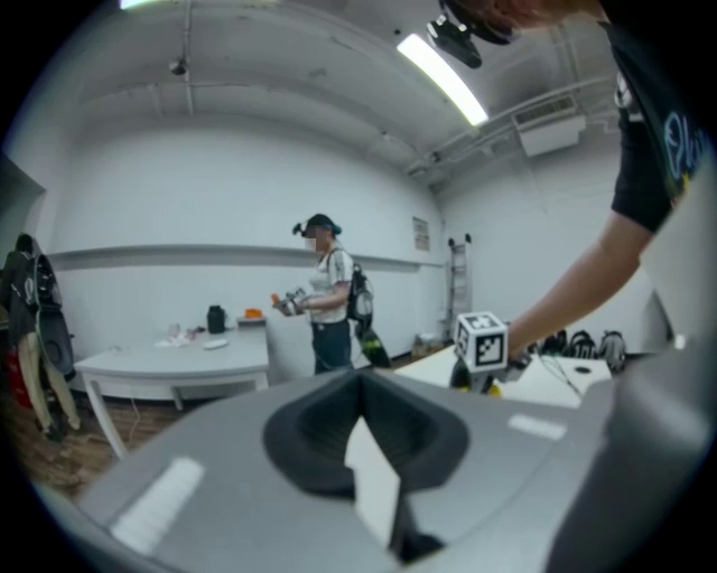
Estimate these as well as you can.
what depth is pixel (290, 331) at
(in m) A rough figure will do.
Around 1.62 m.
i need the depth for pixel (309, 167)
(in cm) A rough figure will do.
Around 167 cm.
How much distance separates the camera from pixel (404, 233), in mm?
Around 2492 mm.
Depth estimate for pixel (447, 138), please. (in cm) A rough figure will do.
Around 190 cm.
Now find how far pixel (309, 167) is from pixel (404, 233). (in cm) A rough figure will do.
Around 161 cm.
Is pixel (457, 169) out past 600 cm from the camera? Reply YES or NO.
NO.
